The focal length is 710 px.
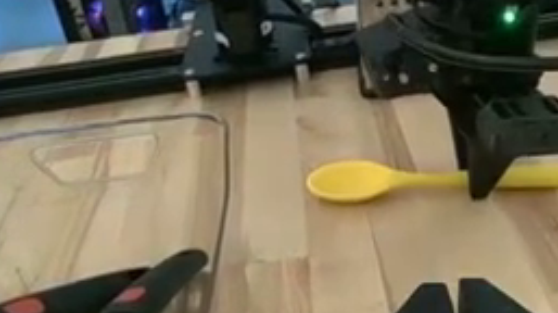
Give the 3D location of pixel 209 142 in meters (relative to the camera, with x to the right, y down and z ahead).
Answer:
(-0.057, -0.011, 0.623)

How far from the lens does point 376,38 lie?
0.449m

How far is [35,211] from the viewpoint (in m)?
0.569

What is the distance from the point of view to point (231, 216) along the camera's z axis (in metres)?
0.519

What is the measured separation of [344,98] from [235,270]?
0.808 feet

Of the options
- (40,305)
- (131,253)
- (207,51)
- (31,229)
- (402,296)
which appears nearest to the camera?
(40,305)

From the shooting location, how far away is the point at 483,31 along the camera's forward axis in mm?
412

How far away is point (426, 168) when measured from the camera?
0.529 m

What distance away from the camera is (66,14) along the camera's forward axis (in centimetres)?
256.3

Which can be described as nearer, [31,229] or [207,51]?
[31,229]

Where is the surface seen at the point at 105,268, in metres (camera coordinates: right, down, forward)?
(-0.113, 0.075, 0.491)

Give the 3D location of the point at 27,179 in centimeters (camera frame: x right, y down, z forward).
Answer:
(-20.3, 2.0, 61.7)

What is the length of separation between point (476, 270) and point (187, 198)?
0.234 meters

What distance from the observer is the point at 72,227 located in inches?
21.32

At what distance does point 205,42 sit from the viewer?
754mm

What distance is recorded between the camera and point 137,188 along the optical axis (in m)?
0.576

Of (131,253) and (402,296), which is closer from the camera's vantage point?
(402,296)

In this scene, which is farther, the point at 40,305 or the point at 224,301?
the point at 224,301

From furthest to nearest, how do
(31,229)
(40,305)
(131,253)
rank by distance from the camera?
(31,229)
(131,253)
(40,305)

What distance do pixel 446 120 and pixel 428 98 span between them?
46 millimetres

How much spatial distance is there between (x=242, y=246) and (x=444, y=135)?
19.4 cm

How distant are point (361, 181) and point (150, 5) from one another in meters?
2.161

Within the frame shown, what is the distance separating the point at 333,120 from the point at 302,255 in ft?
0.609
